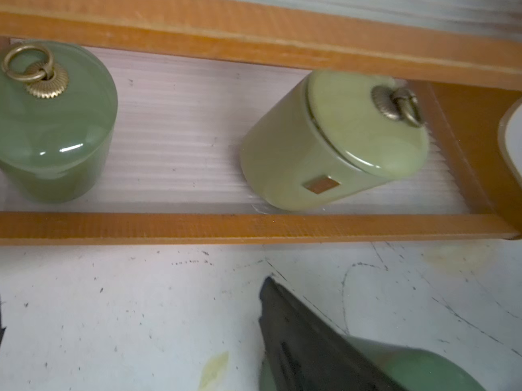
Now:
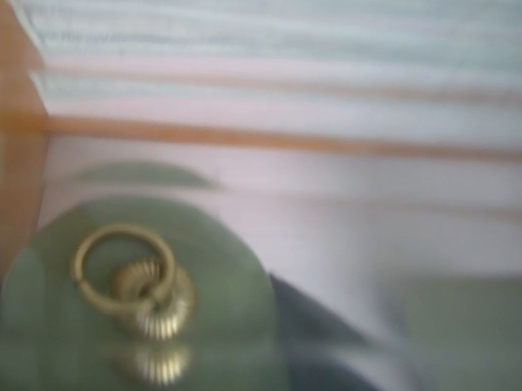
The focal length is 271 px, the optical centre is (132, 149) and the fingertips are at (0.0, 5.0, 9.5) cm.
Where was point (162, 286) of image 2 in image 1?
[47, 65]
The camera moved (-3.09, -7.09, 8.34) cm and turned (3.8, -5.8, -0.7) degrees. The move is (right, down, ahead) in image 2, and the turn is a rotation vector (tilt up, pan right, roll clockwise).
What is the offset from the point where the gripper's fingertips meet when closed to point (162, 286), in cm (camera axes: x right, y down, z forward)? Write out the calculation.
In image 1: (47, 65)
Lens distortion: small, but non-square pixels can throw off triangulation
Depth by eye ≈ 7.6 cm
Right of the camera ≈ 0.8 cm
Down from the camera ≈ 3.6 cm
Offset = (right, down, depth) - fingertips = (0.8, 3.6, 7.6) - (0.0, 5.0, 9.5) = (0.8, -1.4, -1.9) cm
Between the fingers? no
